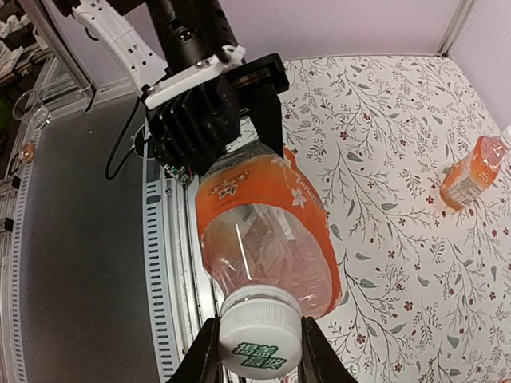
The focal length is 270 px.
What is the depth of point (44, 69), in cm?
68.9
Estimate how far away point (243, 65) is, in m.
0.161
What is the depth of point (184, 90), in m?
0.105
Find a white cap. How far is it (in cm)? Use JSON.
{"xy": [259, 343], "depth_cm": 7.6}
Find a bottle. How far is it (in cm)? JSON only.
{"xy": [268, 254], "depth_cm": 11.4}
